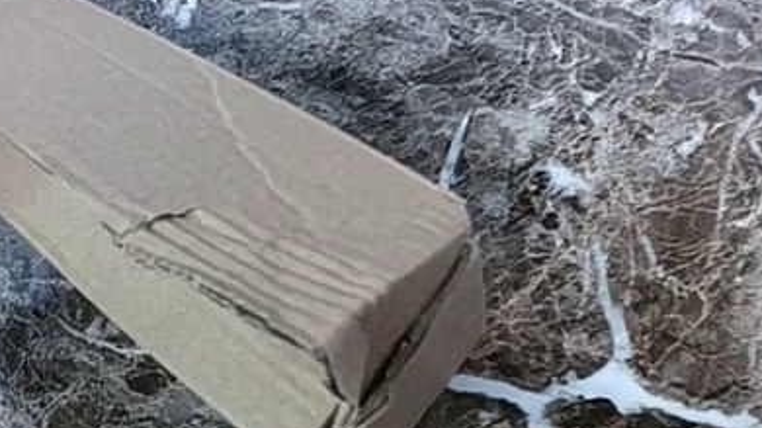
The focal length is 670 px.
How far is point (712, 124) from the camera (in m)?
0.19
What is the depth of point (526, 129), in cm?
20.9
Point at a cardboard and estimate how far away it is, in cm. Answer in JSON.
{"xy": [292, 270], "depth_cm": 10.3}
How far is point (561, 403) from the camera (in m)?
0.18
